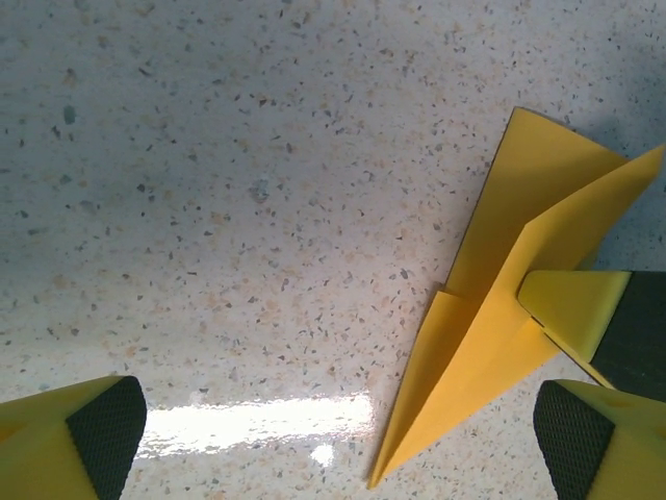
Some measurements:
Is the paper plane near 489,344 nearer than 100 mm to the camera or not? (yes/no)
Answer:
no
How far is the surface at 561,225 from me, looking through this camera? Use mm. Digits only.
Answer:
179
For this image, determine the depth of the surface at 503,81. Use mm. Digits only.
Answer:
190
